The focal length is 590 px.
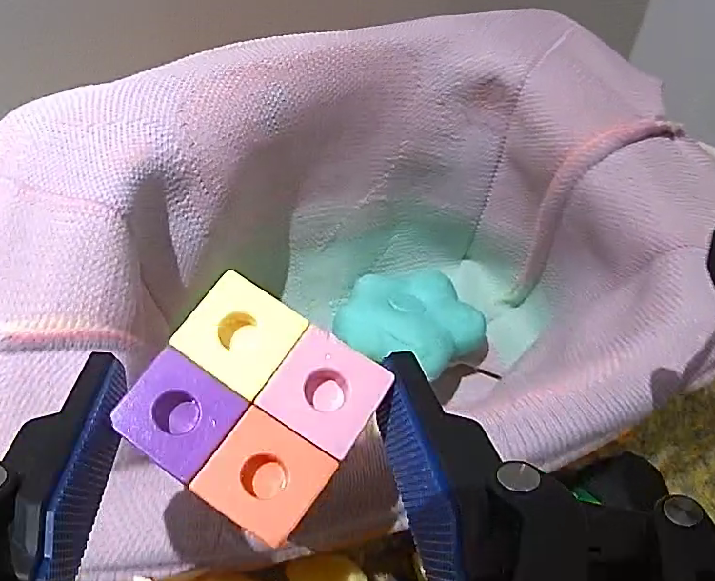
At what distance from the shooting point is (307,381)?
0.110 metres

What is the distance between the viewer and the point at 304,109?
0.779ft

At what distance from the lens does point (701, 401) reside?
0.322 meters

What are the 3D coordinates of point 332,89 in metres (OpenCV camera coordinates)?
(-0.009, -0.086, 0.240)

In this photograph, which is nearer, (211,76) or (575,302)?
(211,76)

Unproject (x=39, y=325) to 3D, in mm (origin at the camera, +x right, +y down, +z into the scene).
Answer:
(-96, 13, 160)

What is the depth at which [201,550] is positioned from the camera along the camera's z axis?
0.461ft

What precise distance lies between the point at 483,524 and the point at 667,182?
0.625 ft

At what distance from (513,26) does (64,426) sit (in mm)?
249

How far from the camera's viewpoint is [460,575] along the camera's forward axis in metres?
0.074

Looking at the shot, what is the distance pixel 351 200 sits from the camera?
0.958 ft

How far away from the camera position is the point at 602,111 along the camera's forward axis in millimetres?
241

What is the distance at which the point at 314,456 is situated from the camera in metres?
0.104

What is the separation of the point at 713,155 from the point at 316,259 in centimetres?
20.7

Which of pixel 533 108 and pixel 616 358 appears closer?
pixel 616 358

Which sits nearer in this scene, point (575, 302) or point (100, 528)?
point (100, 528)

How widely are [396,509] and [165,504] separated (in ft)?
0.203

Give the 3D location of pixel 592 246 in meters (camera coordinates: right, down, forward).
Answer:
(0.106, -0.017, 0.246)

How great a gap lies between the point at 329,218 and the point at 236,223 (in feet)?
0.186

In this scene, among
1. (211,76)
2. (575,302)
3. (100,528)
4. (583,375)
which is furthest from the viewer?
(575,302)

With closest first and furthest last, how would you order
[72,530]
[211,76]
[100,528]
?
[72,530] → [100,528] → [211,76]

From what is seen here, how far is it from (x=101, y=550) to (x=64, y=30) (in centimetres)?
27.6

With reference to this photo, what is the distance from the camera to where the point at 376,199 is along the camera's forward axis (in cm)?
29.5
